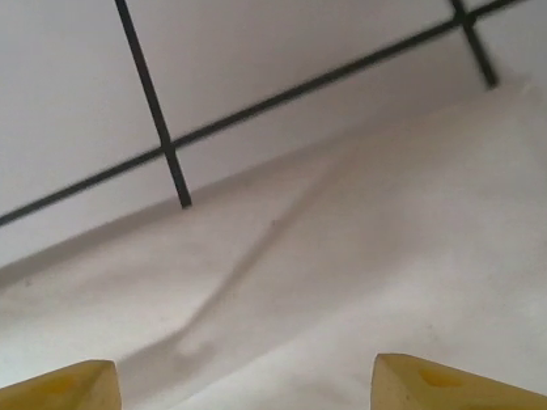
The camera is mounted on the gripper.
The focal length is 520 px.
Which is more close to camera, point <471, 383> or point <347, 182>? point <471, 383>
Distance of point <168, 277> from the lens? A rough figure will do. approximately 17 centimeters
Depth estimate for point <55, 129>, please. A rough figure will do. approximately 18 centimeters
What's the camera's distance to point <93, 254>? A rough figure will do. approximately 18 centimeters
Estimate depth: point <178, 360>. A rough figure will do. approximately 17 centimeters
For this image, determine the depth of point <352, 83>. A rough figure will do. approximately 16 centimeters
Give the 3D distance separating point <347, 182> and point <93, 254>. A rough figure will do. approximately 9 centimeters
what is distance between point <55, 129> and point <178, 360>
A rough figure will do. approximately 9 centimeters
